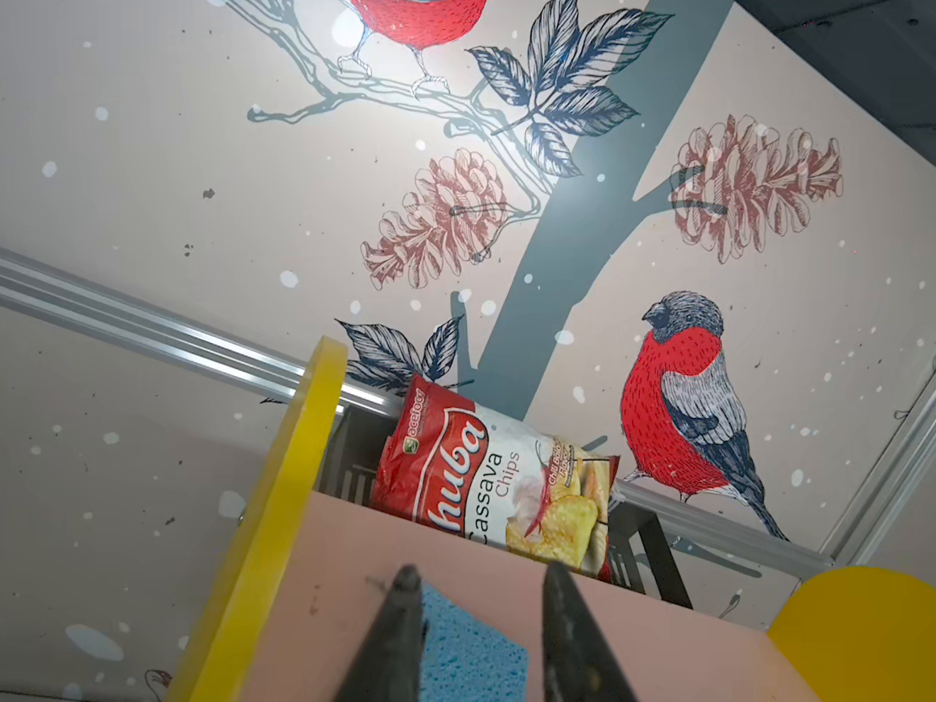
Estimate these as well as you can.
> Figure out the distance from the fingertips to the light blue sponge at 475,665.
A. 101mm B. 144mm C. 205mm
C
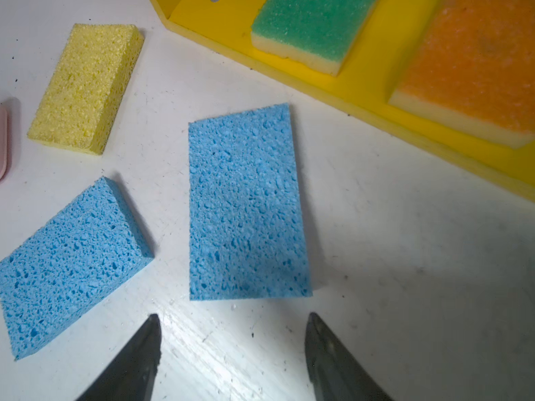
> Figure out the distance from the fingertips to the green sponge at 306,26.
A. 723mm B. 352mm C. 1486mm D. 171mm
D
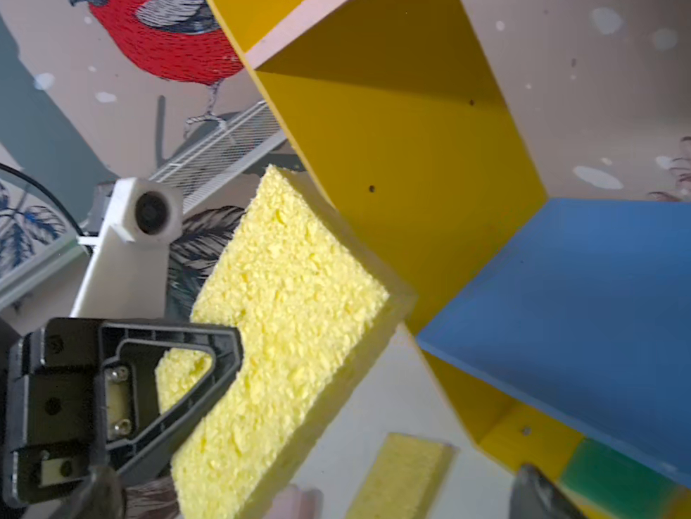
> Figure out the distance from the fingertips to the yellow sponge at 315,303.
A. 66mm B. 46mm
A
